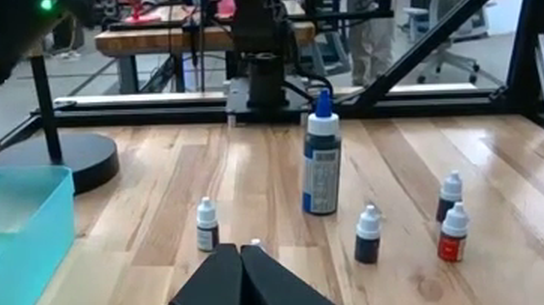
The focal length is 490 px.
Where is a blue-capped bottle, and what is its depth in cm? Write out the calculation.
Pixel: (322, 143)
Edges: (320, 214), (324, 89)
Size in the image = sqrt((324 - 320)^2 + (214 - 89)^2) = 125 px
True size ≈ 11.9 cm
Distance from the camera = focal length * true size / size in the image = 490 * 11.9 / 125 = 46.6 cm
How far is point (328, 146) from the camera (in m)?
0.444
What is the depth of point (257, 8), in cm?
64.7
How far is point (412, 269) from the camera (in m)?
0.387
